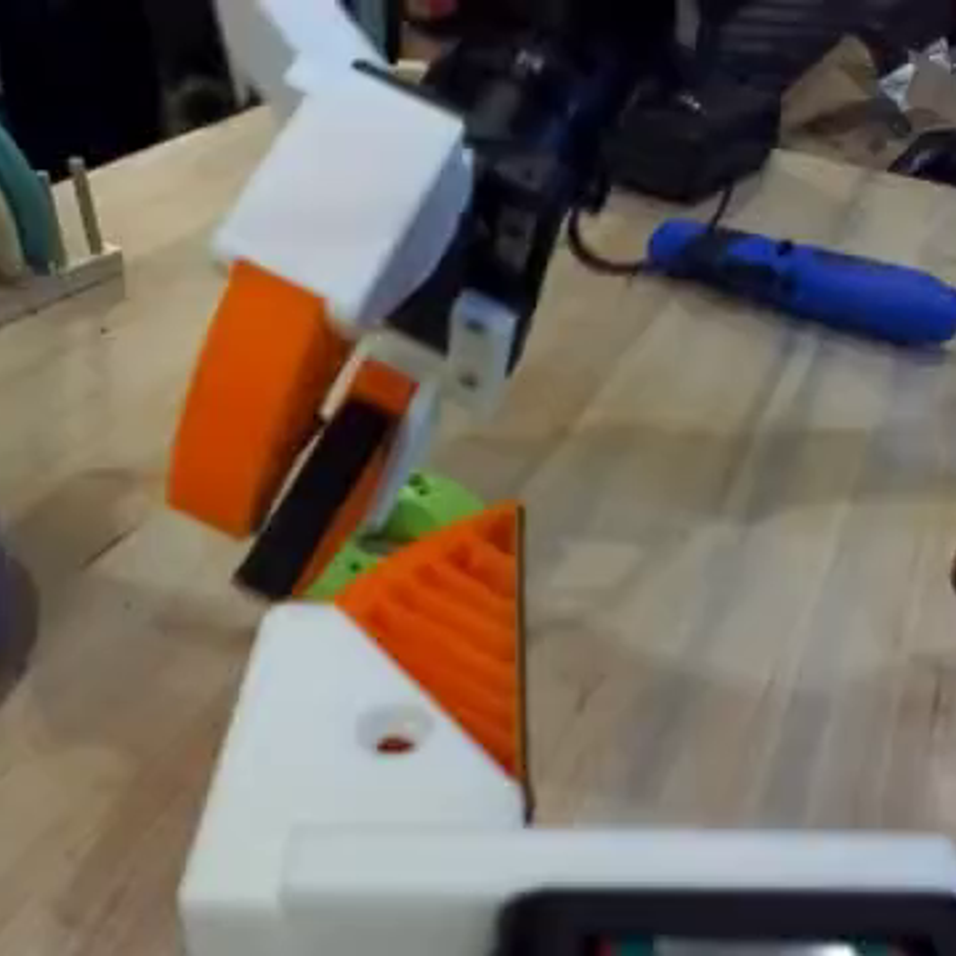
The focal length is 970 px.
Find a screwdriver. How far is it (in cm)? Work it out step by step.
Pixel: (853, 293)
Endpoints: (816, 319), (832, 254)
Apparent span = √((832 − 816)² + (319 − 254)²) = 67 px
Physical span ≈ 4.1 cm
Depth = focal length × physical span ÷ apparent span = 970 × 4.1 ÷ 67 = 59.4 cm
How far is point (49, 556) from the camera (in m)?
0.406
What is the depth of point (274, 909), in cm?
8.6
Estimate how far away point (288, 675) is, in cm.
11.2
